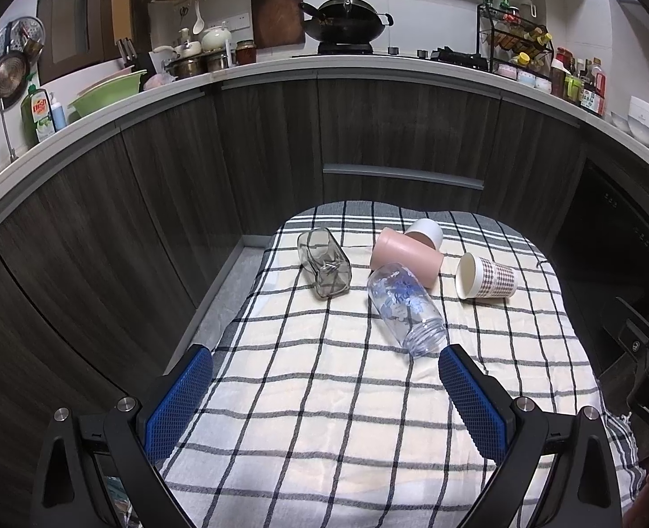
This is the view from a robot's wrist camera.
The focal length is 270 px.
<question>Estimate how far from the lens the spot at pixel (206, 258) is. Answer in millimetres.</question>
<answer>955 mm</answer>
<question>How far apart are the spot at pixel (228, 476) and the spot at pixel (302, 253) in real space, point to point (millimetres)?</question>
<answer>337 mm</answer>
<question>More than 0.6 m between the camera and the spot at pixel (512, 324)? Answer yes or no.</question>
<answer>no</answer>
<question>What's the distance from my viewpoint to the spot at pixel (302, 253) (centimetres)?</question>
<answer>44.0 cm</answer>
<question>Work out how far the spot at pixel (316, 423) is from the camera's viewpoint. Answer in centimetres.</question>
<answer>27.6 cm</answer>
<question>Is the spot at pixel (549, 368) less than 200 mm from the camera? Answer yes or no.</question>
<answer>no</answer>
